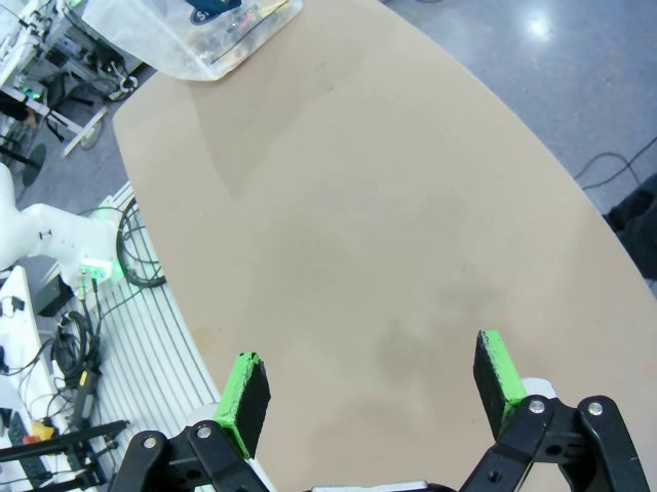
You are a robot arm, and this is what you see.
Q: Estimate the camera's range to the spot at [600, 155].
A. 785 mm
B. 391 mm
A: A
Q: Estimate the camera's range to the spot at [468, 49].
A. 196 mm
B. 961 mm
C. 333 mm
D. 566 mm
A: B
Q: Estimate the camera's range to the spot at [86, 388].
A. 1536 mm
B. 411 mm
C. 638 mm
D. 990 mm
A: C
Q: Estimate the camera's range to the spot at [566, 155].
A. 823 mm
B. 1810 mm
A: A
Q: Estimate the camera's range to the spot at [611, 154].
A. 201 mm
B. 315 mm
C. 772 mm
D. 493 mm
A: C
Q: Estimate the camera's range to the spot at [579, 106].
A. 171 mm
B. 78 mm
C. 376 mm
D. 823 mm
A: D
